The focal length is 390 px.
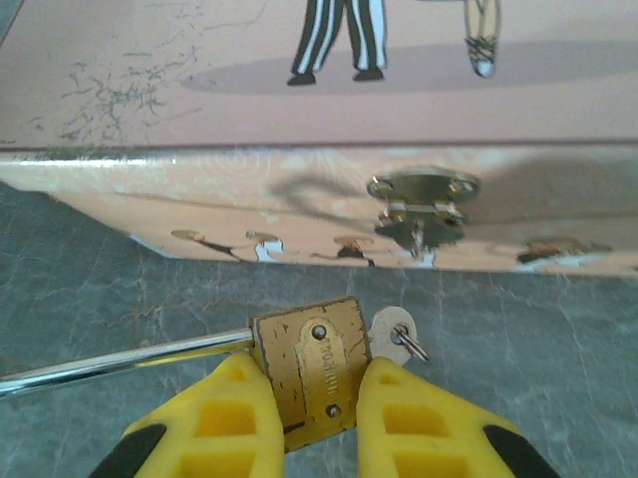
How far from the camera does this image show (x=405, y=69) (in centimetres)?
8.1

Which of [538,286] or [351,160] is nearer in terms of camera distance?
[351,160]

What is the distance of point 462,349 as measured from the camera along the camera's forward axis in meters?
0.139

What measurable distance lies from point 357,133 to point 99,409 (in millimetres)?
156

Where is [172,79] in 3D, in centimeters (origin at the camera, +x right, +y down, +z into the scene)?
(-3.6, -3.8, 9.4)

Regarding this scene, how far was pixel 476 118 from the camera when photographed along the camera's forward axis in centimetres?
7.4

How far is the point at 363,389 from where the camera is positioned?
0.250ft

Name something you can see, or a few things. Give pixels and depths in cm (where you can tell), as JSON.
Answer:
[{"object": "grey stone-patterned counter", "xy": [557, 330], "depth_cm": 13.5}, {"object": "metal hasp", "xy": [424, 203]}, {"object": "pink rectangular tin", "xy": [199, 189]}, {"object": "bright silver bar", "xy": [120, 360], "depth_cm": 9.0}, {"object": "silver key", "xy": [389, 327], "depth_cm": 10.7}, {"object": "small brass-coloured padlock", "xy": [309, 363], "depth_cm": 8.6}]

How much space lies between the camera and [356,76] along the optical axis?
3.28 inches

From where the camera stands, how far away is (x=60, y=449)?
0.508 feet

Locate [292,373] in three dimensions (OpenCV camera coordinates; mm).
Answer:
(-7, 30, 84)

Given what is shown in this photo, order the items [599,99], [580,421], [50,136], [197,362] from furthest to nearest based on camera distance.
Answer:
[197,362]
[580,421]
[50,136]
[599,99]

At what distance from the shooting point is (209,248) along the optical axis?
15.2cm

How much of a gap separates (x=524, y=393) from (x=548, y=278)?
0.042 m

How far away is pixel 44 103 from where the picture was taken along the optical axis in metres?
0.100

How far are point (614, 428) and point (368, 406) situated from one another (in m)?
0.103

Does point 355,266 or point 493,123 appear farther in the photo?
point 355,266

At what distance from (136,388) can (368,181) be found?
134 millimetres
